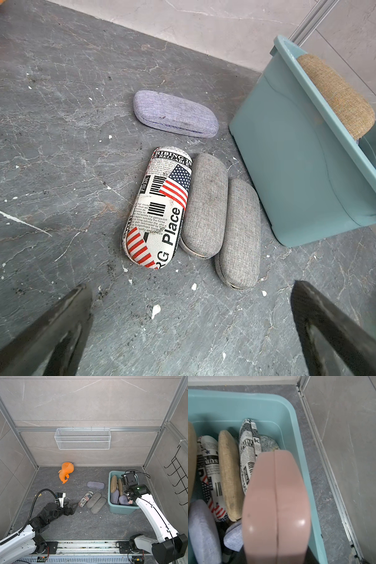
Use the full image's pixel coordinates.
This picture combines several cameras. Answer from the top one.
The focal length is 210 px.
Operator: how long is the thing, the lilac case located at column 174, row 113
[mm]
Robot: 156 millimetres.
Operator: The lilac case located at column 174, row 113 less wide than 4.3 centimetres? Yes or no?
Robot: No.
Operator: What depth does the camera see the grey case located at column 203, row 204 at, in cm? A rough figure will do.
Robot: 28 centimetres.
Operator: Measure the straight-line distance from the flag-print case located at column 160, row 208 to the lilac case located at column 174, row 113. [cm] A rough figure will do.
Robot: 16 centimetres.
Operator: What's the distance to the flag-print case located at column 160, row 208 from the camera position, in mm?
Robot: 245 millimetres.
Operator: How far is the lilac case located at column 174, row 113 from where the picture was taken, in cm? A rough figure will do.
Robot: 34 centimetres.
